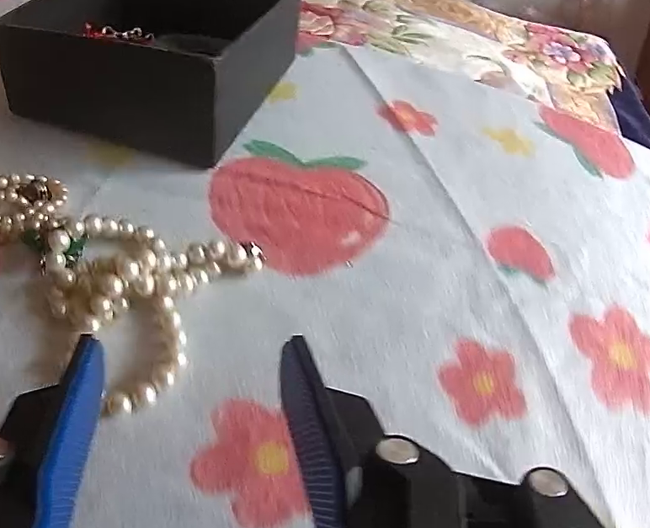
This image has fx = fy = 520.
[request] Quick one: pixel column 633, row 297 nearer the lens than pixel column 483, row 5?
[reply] Yes
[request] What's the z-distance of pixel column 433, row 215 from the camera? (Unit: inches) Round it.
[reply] 9 in
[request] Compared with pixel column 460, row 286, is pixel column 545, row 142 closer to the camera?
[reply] No
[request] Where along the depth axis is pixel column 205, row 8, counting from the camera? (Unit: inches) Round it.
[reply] 11 in
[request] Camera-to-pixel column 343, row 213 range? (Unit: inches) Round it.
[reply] 9 in
